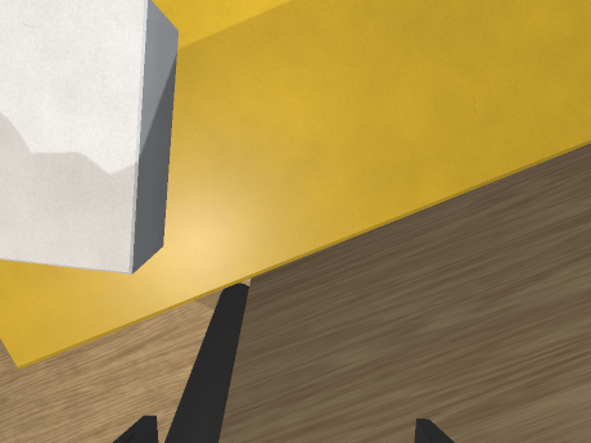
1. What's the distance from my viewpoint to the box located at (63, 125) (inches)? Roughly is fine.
5 in.
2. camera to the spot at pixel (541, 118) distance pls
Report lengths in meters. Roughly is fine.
0.17 m.
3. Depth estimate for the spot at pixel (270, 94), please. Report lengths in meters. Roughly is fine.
0.17 m.
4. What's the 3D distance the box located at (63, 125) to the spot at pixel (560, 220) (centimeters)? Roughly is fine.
61 cm.
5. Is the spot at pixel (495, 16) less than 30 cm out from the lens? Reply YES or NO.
YES.
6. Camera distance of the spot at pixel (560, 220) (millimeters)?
569 mm.
